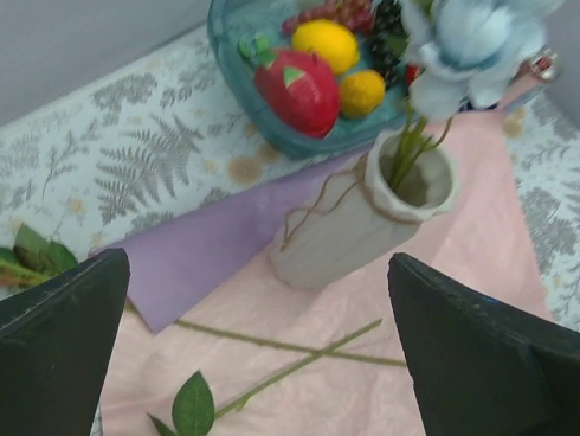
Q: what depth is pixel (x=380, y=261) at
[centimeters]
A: It's roughly 56.9 centimeters from the lens.
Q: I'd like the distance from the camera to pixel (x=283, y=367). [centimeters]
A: The depth is 49.0 centimeters.
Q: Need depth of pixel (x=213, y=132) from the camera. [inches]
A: Around 22.0 inches.
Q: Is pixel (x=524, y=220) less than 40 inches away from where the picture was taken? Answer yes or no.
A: yes
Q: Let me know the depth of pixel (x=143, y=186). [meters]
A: Roughly 0.509 meters.
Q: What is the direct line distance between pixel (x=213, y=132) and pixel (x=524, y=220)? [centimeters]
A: Looks like 44.6 centimeters.
